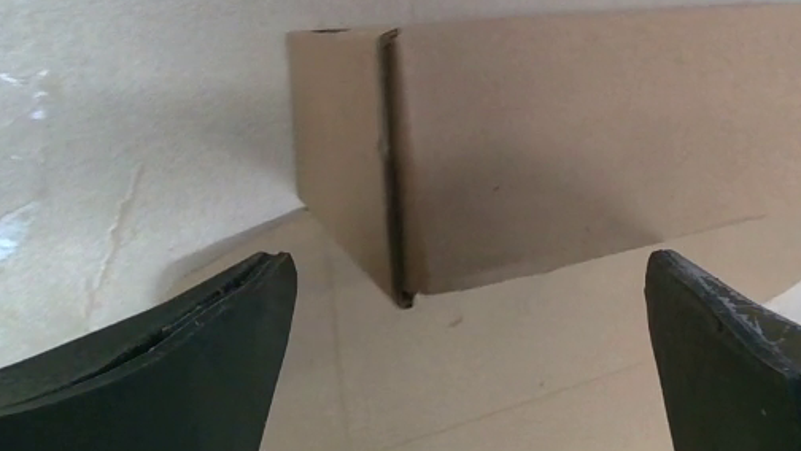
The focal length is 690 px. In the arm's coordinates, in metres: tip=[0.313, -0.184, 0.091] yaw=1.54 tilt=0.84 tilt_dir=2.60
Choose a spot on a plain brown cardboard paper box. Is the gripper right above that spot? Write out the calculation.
Plain brown cardboard paper box: pixel (480, 397)
Spot straight below the gripper: (467, 266)
Gap right in the image ≈ 0.044 m
Gap up in the image ≈ -0.077 m
Image right, in the arm's axes = (cos(yaw), sin(yaw)) = (cos(1.54), sin(1.54)) = (0.031, 1.000)
Image up, in the arm's axes = (-sin(yaw), cos(yaw)) = (-1.000, 0.031)
Move = gap right · image right + gap up · image up = 0.044 · (0.031, 1.000) + (-0.077) · (-1.000, 0.031) = (0.078, 0.042) m
New position = tip + move = (0.313, -0.184) + (0.078, 0.042) = (0.391, -0.142) m
Length of the move = √(0.078² + 0.042²) = 0.089 m
Lined up (within 0.02 m)? 0.089 ≥ 0.02, so no
